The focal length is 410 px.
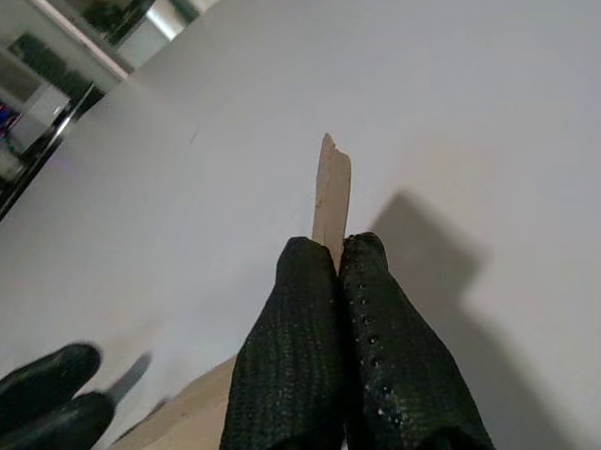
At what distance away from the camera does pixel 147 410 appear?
0.659 feet

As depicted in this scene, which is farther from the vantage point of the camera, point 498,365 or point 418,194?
point 418,194

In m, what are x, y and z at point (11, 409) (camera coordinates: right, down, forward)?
(-0.147, 0.094, 0.208)

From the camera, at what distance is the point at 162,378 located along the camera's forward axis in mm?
206

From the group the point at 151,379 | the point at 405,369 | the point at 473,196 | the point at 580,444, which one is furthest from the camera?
the point at 151,379

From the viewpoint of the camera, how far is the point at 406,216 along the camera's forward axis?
152mm

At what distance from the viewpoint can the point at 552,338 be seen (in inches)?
3.81

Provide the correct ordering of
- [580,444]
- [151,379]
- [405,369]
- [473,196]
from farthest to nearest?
1. [151,379]
2. [473,196]
3. [580,444]
4. [405,369]

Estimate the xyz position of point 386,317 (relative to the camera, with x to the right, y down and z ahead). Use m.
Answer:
(0.014, 0.015, 0.065)

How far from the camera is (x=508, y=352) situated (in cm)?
10.1

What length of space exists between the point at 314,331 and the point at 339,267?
0.032 meters

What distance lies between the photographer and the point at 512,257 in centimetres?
11.5

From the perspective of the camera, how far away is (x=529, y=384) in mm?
94

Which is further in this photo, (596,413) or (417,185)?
(417,185)

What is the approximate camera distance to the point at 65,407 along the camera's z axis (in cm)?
18.5

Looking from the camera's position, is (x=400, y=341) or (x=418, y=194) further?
(x=418, y=194)

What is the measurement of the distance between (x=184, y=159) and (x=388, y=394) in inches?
13.54

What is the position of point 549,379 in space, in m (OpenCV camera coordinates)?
(0.057, 0.035, 0.092)

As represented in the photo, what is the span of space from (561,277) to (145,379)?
0.652 ft

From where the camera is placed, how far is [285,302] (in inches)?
2.71

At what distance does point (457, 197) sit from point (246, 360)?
105 mm

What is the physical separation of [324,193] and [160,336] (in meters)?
0.163
